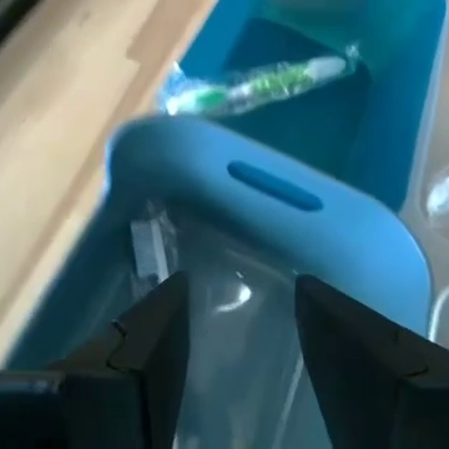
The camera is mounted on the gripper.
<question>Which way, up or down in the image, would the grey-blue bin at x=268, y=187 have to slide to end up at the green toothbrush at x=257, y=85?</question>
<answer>Up</answer>
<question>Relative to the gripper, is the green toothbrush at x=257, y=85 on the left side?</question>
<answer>No</answer>
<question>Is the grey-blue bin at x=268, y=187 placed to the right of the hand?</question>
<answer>Yes</answer>
